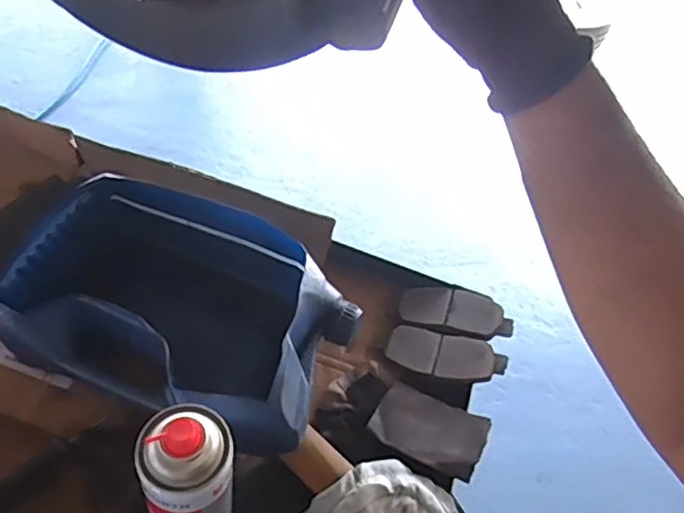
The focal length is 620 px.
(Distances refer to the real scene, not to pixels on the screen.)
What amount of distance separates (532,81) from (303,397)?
346mm

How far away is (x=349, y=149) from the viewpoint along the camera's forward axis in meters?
2.011

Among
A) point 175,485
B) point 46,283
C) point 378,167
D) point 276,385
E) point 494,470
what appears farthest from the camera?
point 378,167

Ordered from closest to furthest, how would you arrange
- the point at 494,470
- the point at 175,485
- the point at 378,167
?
the point at 175,485 → the point at 494,470 → the point at 378,167

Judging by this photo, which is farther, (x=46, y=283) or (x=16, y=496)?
(x=46, y=283)

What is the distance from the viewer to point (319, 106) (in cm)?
202.5

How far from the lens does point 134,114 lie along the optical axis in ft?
6.930

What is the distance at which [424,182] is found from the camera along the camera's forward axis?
1777 mm

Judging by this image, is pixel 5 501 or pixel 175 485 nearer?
pixel 175 485

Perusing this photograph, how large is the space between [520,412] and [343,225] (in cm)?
72.2

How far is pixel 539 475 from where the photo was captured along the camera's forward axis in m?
1.480

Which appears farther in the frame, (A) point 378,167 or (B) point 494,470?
(A) point 378,167

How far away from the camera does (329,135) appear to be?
2.036 metres

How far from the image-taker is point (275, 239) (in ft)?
2.181

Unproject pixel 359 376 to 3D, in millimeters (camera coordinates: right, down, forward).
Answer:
(19, 132, 683)

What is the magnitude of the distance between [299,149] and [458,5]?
179.6cm

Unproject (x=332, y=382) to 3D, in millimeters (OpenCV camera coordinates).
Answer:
(-10, 137, 674)

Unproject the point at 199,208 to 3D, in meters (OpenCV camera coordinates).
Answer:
(-0.159, -0.054, 0.686)

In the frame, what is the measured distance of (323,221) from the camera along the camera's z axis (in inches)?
28.14

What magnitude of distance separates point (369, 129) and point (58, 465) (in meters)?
1.576

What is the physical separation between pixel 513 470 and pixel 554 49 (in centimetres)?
136.9

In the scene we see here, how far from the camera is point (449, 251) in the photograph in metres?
1.808

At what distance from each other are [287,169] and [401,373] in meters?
1.510
